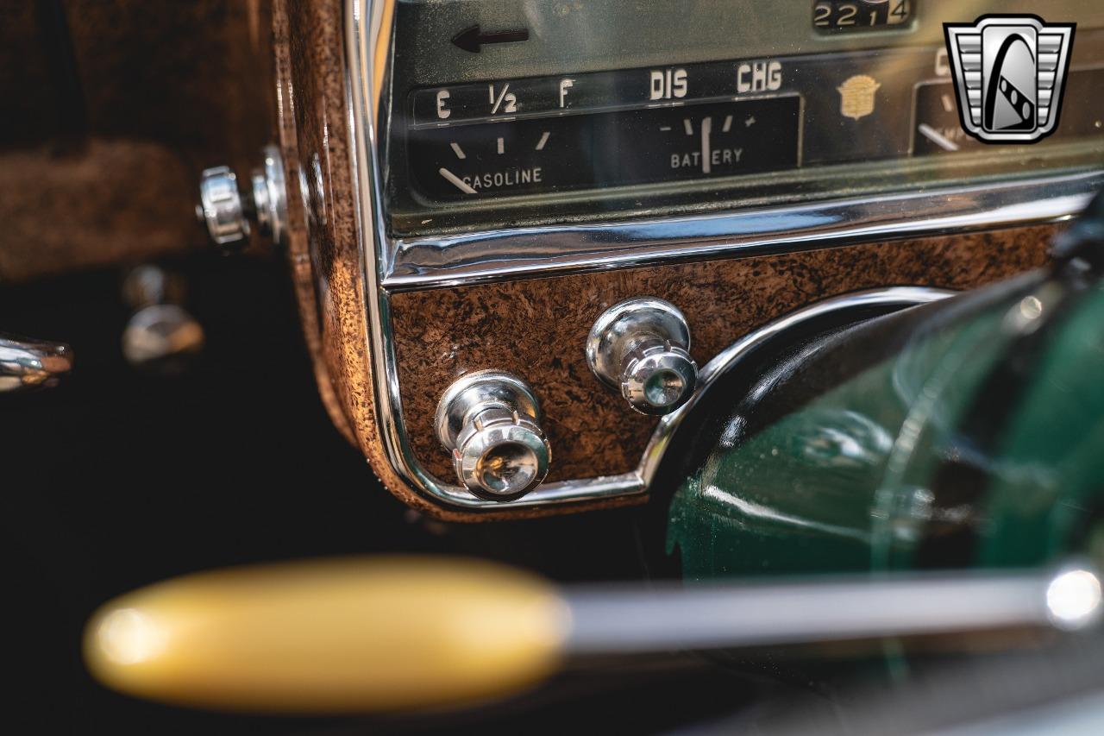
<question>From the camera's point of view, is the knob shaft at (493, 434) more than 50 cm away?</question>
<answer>no</answer>
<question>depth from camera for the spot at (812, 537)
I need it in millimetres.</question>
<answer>347 mm</answer>
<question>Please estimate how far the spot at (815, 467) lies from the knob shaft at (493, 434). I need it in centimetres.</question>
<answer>7.4 cm</answer>
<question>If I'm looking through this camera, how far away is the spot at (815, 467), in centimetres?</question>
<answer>34.9 cm</answer>
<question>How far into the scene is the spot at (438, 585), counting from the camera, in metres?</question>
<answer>0.286 m</answer>
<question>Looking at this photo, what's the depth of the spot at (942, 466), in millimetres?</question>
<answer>311 mm</answer>
